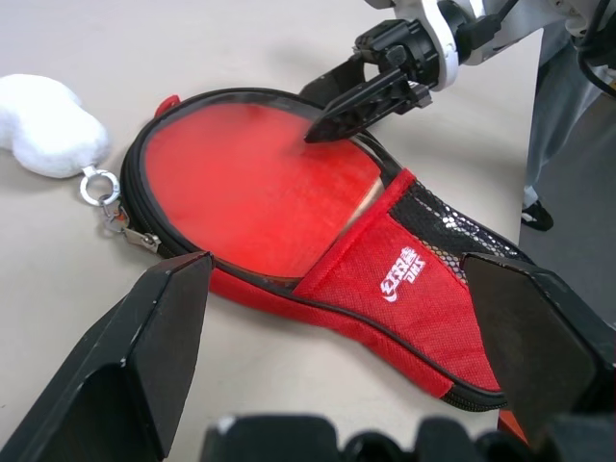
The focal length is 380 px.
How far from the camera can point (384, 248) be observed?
9.04 inches

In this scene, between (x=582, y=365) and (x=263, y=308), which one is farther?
(x=263, y=308)

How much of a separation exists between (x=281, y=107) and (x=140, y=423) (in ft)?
0.863

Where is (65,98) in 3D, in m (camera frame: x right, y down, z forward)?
(-0.155, -0.087, 0.238)

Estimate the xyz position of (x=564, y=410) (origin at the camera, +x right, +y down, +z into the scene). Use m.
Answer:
(0.044, 0.030, 0.063)

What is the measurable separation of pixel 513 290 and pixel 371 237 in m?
0.154

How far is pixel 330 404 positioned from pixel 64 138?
0.722 ft

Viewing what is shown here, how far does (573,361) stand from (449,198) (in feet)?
0.868

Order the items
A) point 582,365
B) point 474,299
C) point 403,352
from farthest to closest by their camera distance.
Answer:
point 403,352, point 474,299, point 582,365

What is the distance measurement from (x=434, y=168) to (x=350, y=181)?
4.16 inches

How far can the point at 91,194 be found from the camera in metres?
0.232

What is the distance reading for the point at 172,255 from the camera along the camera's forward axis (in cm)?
20.5

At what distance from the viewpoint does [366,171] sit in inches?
10.62

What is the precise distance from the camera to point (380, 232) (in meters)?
0.236

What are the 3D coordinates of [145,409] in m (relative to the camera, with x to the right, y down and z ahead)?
(-0.027, 0.029, 0.062)

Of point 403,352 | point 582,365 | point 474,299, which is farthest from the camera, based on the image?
point 403,352

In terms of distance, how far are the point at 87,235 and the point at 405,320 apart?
0.638 ft

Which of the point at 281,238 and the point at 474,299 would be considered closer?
the point at 474,299

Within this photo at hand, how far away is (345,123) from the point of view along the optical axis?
26.7cm

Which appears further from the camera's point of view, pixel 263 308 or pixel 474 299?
pixel 263 308

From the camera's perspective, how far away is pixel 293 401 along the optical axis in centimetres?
20.2

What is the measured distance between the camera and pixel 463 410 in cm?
20.4

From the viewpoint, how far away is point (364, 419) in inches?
8.05
